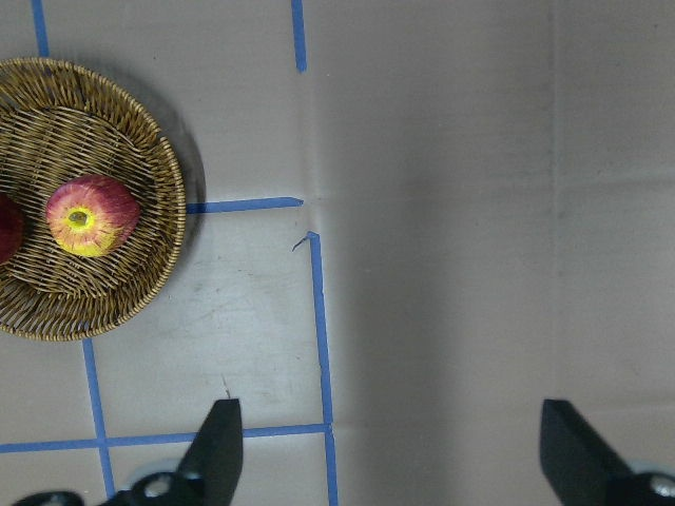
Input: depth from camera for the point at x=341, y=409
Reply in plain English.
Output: The camera sees the point at x=341, y=409 at a depth of 52.5 cm.
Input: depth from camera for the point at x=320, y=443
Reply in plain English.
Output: The camera sees the point at x=320, y=443 at a depth of 53.1 cm.
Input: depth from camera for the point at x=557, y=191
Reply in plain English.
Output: The camera sees the point at x=557, y=191 at a depth of 48.5 cm.
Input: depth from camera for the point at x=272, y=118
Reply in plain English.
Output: The camera sees the point at x=272, y=118 at a depth of 47.0 cm.
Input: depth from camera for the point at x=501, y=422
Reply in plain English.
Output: The camera sees the point at x=501, y=422 at a depth of 52.9 cm.
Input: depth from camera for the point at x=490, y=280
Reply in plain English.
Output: The camera sees the point at x=490, y=280 at a depth of 50.1 cm.
